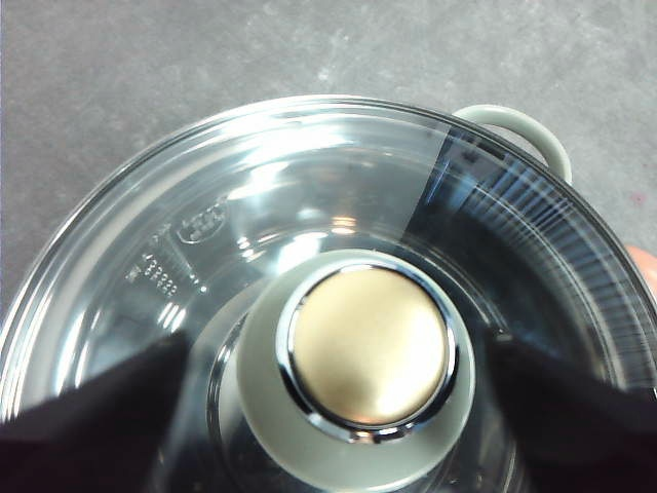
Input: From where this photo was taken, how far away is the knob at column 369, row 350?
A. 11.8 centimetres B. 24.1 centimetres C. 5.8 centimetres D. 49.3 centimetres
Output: A.
